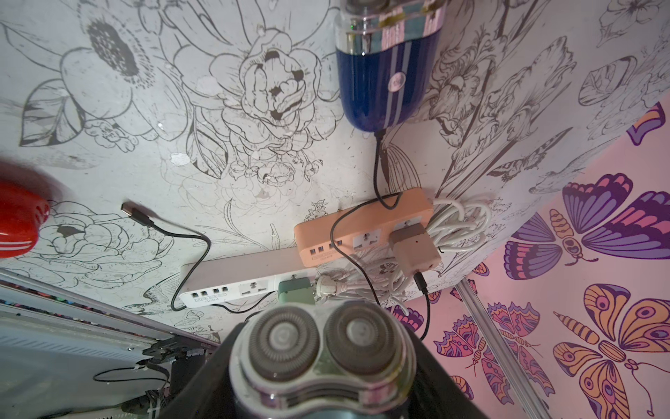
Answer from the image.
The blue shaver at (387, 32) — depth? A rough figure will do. 11 centimetres
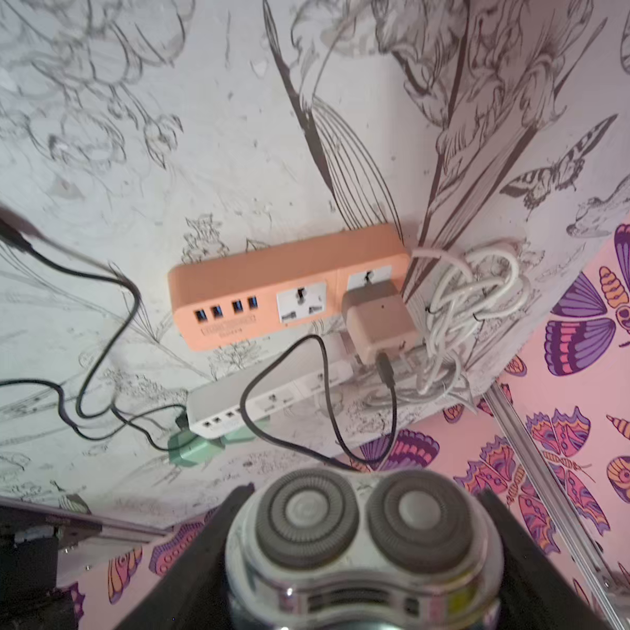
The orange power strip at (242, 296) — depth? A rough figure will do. 22 centimetres
